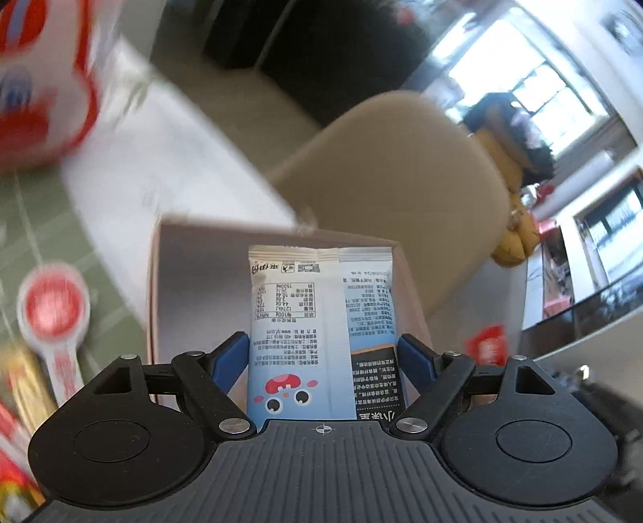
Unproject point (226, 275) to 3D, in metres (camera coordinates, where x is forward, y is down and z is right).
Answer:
(0.189, 0.005, -0.062)

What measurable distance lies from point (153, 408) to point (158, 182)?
0.231 metres

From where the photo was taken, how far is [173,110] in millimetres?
274

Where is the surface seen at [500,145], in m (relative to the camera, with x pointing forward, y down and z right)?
(1.611, -0.800, 1.175)

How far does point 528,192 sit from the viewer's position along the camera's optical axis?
2743mm

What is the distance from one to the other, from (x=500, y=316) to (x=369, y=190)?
2.108m

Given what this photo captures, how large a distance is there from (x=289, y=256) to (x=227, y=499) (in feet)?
0.439

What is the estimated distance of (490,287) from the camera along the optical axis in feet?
7.153

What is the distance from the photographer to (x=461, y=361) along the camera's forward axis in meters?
0.090

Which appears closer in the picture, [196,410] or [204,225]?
[196,410]

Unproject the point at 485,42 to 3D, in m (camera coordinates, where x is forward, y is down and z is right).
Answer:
(2.933, -3.230, 2.349)

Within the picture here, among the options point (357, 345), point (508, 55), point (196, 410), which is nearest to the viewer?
point (196, 410)

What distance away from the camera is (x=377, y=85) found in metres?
1.526

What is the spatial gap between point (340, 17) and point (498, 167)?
4.597 feet

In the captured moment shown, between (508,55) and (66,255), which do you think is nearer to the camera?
(66,255)

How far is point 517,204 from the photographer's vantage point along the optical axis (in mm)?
1630

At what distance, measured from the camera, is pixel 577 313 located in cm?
173.9

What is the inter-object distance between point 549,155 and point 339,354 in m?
2.348

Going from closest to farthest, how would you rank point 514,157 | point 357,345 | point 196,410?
point 196,410 < point 357,345 < point 514,157

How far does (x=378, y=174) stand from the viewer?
1.741 feet

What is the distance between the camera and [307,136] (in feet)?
5.907

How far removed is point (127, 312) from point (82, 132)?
0.152 m

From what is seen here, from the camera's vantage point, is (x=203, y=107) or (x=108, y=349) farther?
(x=203, y=107)
